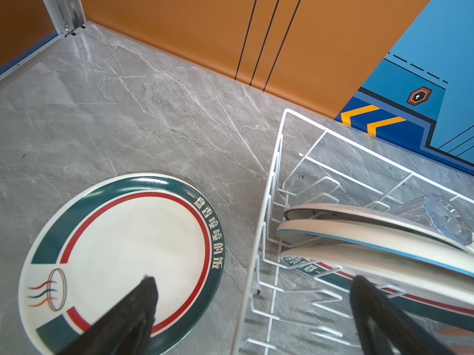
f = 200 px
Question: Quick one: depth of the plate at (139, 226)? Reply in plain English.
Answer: From where the picture was taken, the plate at (139, 226) is about 9.2 inches away.

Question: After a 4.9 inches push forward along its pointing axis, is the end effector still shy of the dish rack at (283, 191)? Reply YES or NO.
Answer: YES

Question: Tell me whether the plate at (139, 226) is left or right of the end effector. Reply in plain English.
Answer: In this image, the plate at (139, 226) sits on the gripper's left.

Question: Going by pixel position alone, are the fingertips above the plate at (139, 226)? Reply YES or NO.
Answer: NO.

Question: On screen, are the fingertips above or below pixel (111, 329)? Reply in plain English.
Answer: The fingertips appear above pixel (111, 329) in the photo.

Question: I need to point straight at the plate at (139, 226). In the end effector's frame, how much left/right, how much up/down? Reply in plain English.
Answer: The in-plane displacement from the gripper axis to the plate at (139, 226) amounts to 5.3 inches left and 2.7 inches down.

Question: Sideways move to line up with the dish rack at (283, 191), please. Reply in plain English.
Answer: The lateral move that lines the hand up with the dish rack at (283, 191) is 2.0 inches right.

